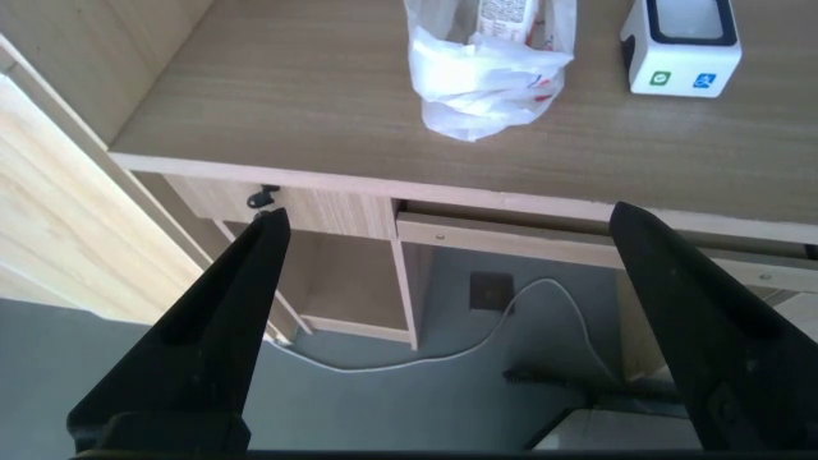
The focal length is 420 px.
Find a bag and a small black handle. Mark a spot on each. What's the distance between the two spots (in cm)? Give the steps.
Bag: at (487, 82), depth ≈ 38.4 cm
Small black handle: at (260, 199), depth ≈ 46.1 cm
Difference in the image plane ≈ 25.8 cm
Depth difference = 46.1 − 38.4 = 7.7 cm
Straight-line distance = √(difference in the image plane² + depth difference²) = √(25.8² + 7.7²) = 26.9 cm
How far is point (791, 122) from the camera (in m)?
0.42
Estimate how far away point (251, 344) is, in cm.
10.2
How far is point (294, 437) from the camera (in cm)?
90.5
